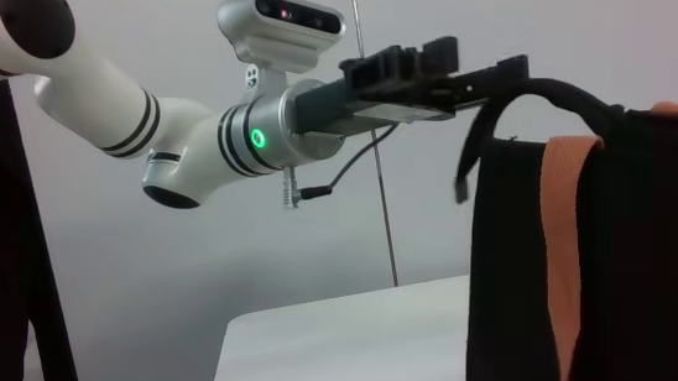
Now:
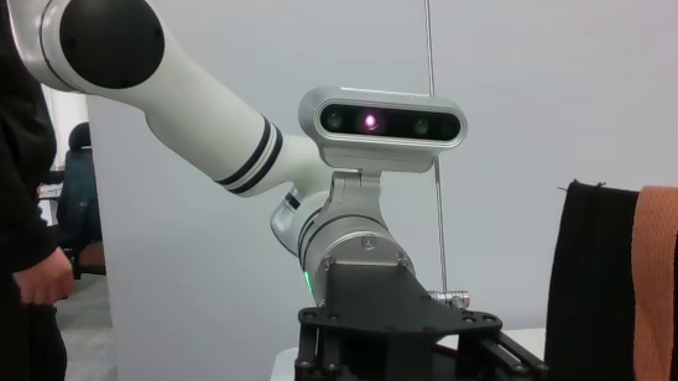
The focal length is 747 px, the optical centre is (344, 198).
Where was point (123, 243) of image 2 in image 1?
[63, 222]
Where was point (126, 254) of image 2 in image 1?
[68, 233]
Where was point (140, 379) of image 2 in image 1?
[96, 354]
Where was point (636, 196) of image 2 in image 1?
[540, 146]
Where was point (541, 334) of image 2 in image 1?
hidden
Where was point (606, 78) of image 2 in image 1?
[529, 18]
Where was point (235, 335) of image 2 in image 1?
[187, 303]
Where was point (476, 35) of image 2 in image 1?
out of view
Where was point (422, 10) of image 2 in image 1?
out of view
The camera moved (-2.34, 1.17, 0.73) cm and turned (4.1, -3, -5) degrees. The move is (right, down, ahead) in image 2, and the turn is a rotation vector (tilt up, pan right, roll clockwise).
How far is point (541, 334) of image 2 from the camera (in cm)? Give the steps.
Same point in image 1: hidden, so can't triangulate
Depth: about 81.1 cm
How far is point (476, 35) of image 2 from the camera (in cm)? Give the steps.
Same point in image 1: out of view, so can't triangulate
Depth: about 81.7 cm
